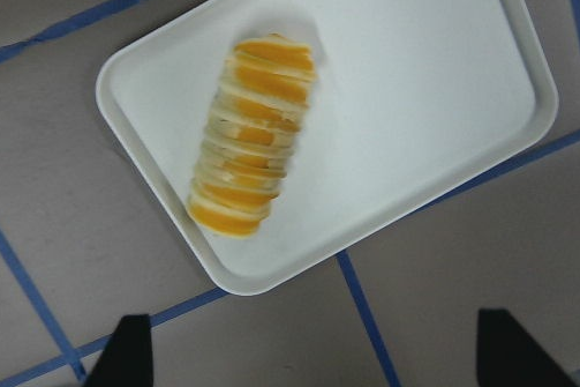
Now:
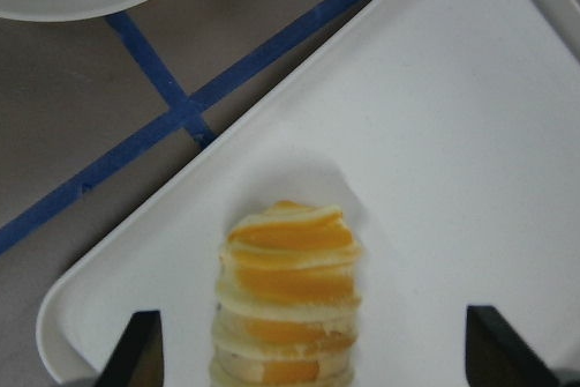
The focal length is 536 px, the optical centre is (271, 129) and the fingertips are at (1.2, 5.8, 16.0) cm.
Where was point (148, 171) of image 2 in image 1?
out of view
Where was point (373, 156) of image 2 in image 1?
[340, 20]
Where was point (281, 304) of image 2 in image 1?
[259, 92]
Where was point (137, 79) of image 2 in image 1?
out of view
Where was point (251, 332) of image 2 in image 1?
[237, 106]
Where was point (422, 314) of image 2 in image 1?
[347, 133]
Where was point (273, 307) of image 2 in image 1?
[254, 93]
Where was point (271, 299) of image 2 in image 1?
[254, 88]
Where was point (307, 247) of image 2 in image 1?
[283, 63]
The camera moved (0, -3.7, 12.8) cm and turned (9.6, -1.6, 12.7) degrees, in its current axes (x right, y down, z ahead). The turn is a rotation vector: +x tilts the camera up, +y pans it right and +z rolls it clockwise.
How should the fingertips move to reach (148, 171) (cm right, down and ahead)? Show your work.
In image 1: out of view, so can't triangulate
Depth: about 25.6 cm
Right of the camera = (x - centre x) * depth / focal length = (148 - 271) * 25.6 / 536 = -5.9 cm
Down from the camera = (y - centre y) * depth / focal length = (171 - 129) * 25.6 / 536 = 2.0 cm
From the fingertips = (right, down, depth) - fingertips = (-5.9, 2.0, 25.6) - (1.2, 5.8, 16.0) = (-7.1, -3.8, 9.6) cm
Between the fingers? no
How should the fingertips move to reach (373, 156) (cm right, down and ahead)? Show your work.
In image 1: (340, 20)
Lens distortion: small
With the camera's turn undone = (340, 20) rotated by (-9.6, 1.6, -12.7) degrees = (338, 97)
Parallax in y = 97 - 156 = -59 px
Pixels from centre = 97 - 129 = -32 px
Depth = (focal length * move down - pixels from centre * move ahead) / parallax = (536 * (-3.7) - (-32) * 12.8) / (-59) = (-1983.2 - (-409.6)) / (-59) = -1573.6 / (-59) = 26.7 cm
Right of the camera = (x - centre x) * depth / focal length = (373 - 271) * 26.7 / 536 = 5.1 cm
Down from the camera = (y - centre y) * depth / focal length = (156 - 129) * 26.7 / 536 = 1.3 cm
From the fingertips = (right, down, depth) - fingertips = (5.1, 1.3, 26.7) - (1.2, 5.8, 16.0) = (3.9, -4.5, 10.7) cm
Between the fingers? no
